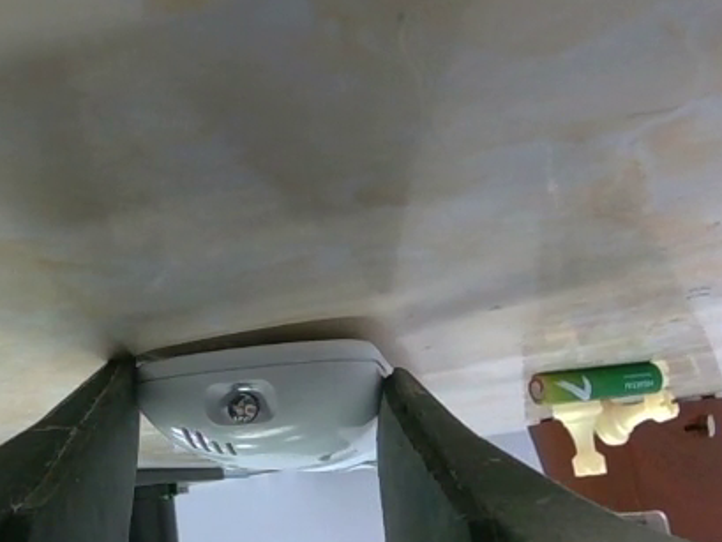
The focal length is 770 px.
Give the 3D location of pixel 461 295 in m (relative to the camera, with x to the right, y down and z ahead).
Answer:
(0.016, 0.004, 0.129)

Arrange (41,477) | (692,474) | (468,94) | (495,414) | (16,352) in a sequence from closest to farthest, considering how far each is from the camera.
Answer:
(468,94)
(41,477)
(16,352)
(495,414)
(692,474)

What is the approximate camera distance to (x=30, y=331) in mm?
109

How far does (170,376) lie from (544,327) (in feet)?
0.27

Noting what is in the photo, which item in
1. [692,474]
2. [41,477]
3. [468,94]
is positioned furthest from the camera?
[692,474]

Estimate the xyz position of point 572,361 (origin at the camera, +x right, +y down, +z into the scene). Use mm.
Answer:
(63, 28, 243)

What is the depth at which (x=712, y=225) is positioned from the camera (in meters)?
0.11

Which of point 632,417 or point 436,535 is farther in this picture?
point 632,417

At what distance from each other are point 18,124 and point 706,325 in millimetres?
191

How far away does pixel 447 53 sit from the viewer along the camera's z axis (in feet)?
0.18

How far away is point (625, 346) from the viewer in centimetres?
22.8

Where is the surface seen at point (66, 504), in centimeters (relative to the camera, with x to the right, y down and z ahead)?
(-3.3, 2.6, 8.2)

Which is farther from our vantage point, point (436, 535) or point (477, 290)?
point (477, 290)

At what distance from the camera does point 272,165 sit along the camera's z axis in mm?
66

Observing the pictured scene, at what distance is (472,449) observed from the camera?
10.2 centimetres

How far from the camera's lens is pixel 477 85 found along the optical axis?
0.06 m

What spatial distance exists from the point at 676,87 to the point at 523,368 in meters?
0.18

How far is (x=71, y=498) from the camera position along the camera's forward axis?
8.4cm

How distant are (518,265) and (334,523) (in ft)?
2.39

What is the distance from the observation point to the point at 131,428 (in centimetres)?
12.4

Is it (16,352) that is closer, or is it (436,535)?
(436,535)

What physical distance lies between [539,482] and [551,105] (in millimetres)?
48
